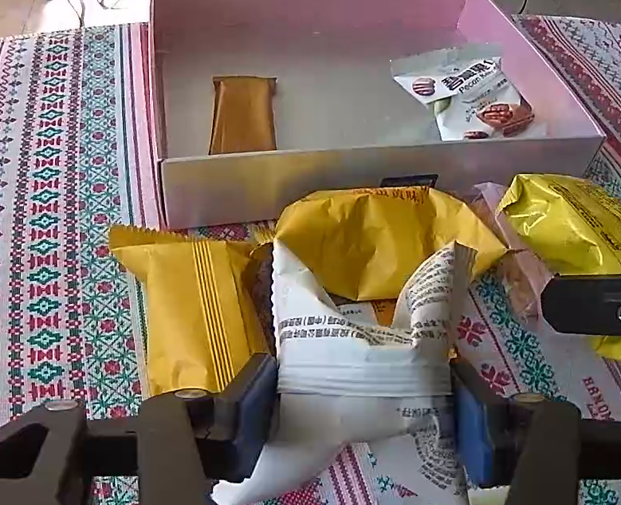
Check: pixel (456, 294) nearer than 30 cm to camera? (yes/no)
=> yes
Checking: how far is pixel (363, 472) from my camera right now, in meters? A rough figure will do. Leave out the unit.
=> 0.22
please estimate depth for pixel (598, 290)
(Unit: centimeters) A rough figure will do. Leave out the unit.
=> 16
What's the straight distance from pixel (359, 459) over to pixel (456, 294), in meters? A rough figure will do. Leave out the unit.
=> 0.11
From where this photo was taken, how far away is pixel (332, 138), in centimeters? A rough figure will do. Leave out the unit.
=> 35
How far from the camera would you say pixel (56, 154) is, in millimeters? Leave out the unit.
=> 320
